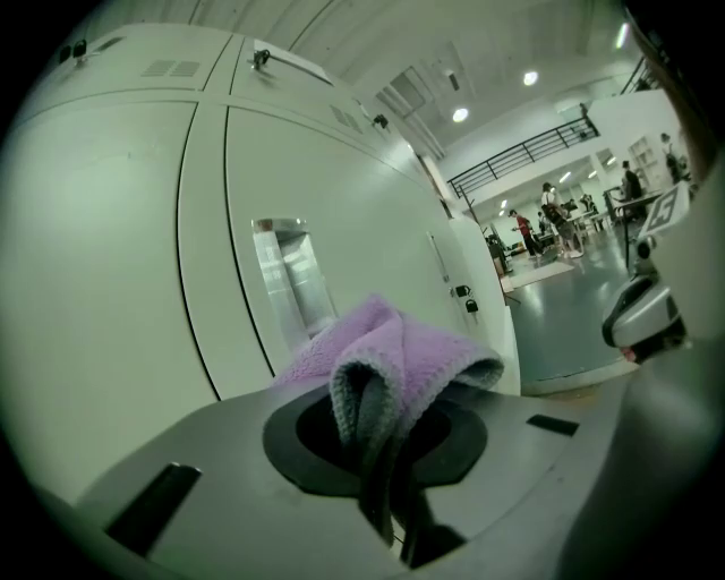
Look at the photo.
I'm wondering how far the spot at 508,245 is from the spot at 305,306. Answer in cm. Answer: I'd say 650.2 cm.
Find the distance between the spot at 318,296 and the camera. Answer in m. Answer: Maybe 0.116 m.
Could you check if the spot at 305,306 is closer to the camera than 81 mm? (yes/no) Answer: No.
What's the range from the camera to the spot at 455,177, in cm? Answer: About 487.4 cm.
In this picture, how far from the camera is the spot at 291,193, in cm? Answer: Looks like 12.0 cm.
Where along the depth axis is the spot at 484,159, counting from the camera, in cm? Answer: I'd say 411.5 cm.
